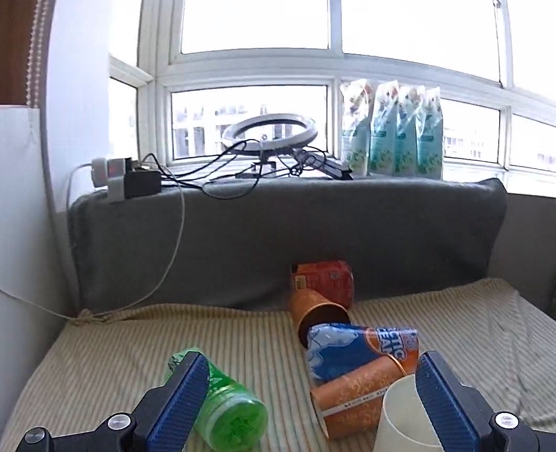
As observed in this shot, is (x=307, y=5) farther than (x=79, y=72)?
Yes

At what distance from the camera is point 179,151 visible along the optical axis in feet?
4.176

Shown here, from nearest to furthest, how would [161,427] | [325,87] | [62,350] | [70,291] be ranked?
1. [161,427]
2. [62,350]
3. [70,291]
4. [325,87]

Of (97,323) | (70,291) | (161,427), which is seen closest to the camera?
(161,427)

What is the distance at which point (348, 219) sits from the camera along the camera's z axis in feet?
1.757

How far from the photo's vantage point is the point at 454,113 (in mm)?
1290

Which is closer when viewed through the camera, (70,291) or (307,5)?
(70,291)

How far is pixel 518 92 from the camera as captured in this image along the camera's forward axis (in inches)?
48.19

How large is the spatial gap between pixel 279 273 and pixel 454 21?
1513mm

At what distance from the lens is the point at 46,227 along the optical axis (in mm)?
484

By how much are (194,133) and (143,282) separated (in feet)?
2.910

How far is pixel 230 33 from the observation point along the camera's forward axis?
1.143 metres

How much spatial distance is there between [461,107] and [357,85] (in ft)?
3.085

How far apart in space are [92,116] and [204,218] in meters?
0.431

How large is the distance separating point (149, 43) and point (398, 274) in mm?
1205

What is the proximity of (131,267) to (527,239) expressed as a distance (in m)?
0.821

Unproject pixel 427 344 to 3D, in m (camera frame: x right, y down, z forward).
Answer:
(0.204, 0.160, 0.389)

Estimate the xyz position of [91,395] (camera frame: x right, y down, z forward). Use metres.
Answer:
(-0.239, 0.196, 0.312)

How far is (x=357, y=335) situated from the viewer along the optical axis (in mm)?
331

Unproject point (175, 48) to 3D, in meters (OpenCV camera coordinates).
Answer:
(-0.420, -0.713, 1.108)

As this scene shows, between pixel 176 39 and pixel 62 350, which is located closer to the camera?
pixel 62 350

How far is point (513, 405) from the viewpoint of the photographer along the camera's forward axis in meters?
0.242

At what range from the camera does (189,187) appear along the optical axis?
0.531 m
